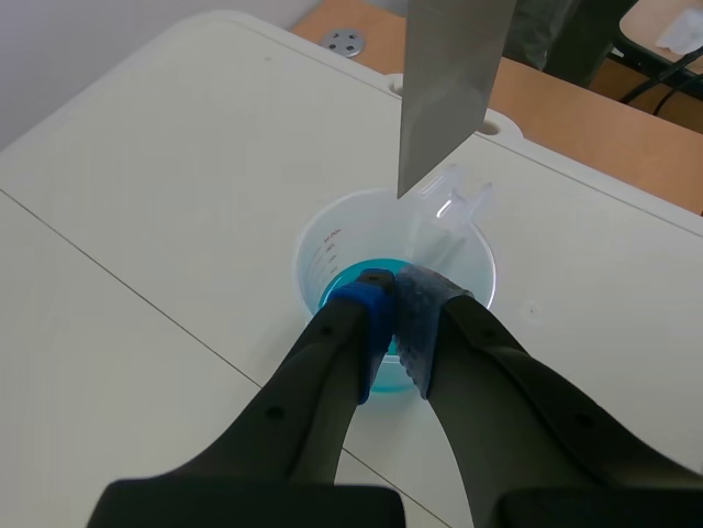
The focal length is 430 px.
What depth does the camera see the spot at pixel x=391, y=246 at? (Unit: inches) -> 10.3 in
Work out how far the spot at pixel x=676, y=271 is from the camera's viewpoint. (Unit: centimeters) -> 29.1 cm
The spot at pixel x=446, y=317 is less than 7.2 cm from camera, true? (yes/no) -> no
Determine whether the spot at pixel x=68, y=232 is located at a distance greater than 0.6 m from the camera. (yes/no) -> no
